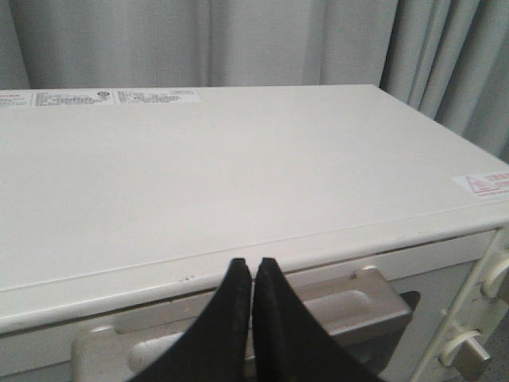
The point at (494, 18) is 44 mm above the work surface.
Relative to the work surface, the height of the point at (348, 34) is 16 mm.
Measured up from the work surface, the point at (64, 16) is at 28 mm.
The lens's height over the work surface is 116 mm.
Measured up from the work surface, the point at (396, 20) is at 34 mm.
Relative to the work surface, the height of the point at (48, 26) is 18 mm.
